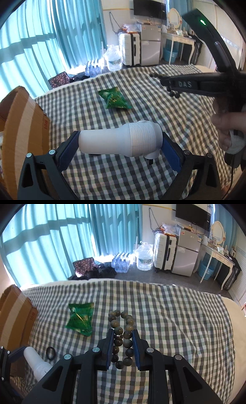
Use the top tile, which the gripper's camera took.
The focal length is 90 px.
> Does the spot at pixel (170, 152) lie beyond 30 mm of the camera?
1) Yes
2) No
1) Yes
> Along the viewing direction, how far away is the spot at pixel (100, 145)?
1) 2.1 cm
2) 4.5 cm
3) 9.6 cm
3) 9.6 cm
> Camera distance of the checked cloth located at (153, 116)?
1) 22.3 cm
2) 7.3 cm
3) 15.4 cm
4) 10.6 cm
1) 22.3 cm
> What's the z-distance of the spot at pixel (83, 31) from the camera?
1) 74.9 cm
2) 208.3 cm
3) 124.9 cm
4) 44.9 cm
3) 124.9 cm
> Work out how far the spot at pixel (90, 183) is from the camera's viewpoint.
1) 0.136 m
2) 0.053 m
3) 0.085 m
1) 0.136 m
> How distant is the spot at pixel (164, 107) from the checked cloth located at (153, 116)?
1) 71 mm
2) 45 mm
2) 45 mm
